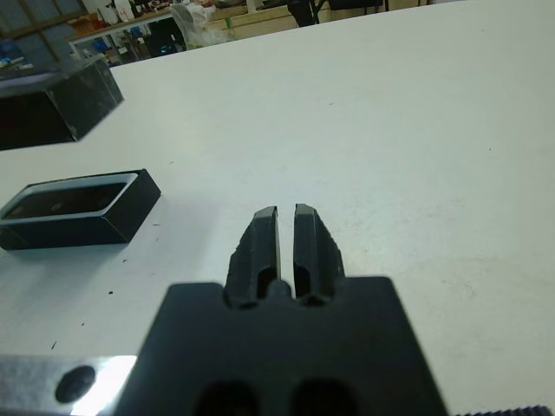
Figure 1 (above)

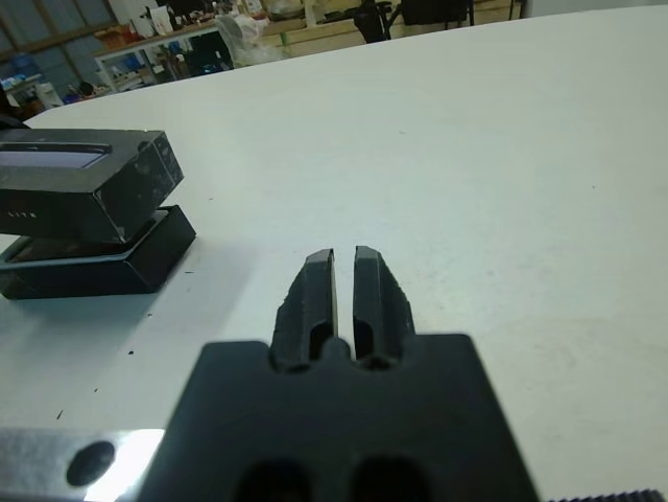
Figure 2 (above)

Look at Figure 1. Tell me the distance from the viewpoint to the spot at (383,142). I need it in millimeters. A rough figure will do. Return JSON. {"answer_mm": 187}
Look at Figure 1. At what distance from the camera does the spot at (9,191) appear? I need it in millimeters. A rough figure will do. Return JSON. {"answer_mm": 249}
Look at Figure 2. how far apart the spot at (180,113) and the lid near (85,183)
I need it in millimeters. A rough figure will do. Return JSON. {"answer_mm": 375}
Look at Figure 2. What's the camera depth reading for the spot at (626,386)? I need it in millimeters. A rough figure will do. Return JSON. {"answer_mm": 90}
